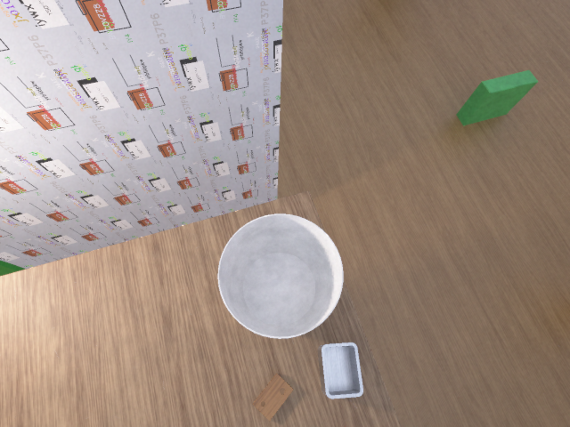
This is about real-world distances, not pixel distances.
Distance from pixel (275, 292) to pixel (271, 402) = 225 millimetres
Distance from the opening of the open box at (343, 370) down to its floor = 59 millimetres
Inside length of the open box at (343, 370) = 87 millimetres
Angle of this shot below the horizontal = 67 deg
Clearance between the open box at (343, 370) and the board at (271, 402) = 59 millimetres
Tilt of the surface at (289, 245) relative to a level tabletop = 69 deg
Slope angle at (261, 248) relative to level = 69 deg
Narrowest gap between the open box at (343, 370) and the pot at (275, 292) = 46 millimetres
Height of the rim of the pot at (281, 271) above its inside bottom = 164 millimetres
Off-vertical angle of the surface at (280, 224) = 4 deg
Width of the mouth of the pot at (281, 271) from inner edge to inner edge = 233 millimetres
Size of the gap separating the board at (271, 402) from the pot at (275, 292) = 84 millimetres
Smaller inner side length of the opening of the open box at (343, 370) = 62 millimetres
